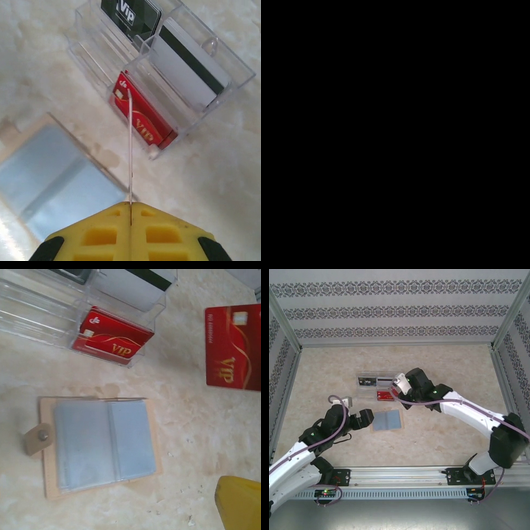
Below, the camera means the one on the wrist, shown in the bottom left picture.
delta to the credit card at <237, 344> (gripper frame): right 11.1 cm, up 3.7 cm, forward 12.1 cm
